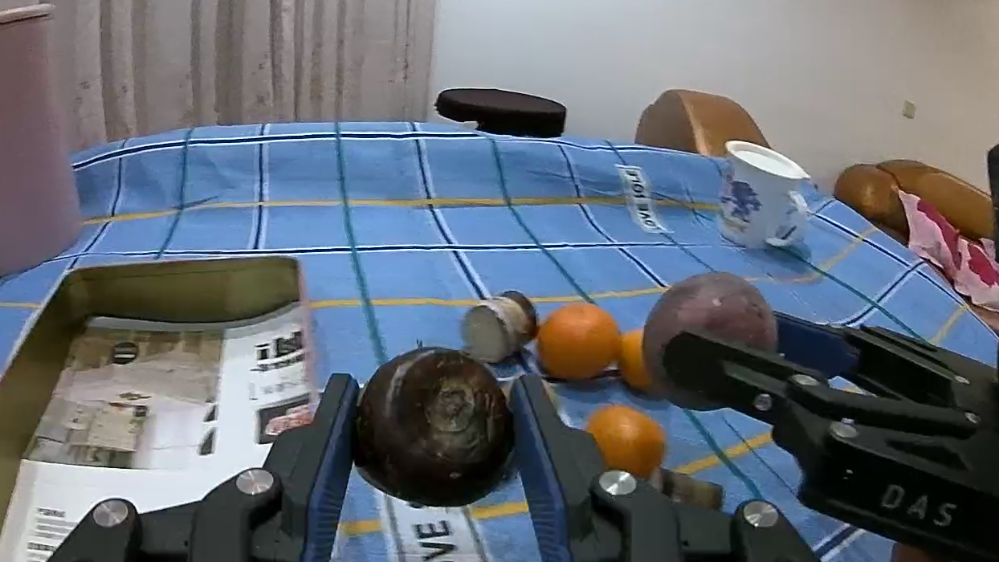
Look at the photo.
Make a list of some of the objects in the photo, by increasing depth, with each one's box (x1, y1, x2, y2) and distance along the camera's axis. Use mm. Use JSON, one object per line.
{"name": "orange fruit", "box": [585, 405, 666, 479], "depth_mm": 191}
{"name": "orange fruit", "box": [537, 302, 621, 380], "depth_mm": 251}
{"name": "orange fruit", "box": [618, 328, 652, 391], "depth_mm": 251}
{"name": "white mug", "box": [719, 140, 809, 247], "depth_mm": 432}
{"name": "brown leather chair", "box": [634, 90, 769, 157], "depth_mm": 1348}
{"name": "black round stool", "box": [435, 88, 566, 138], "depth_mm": 2088}

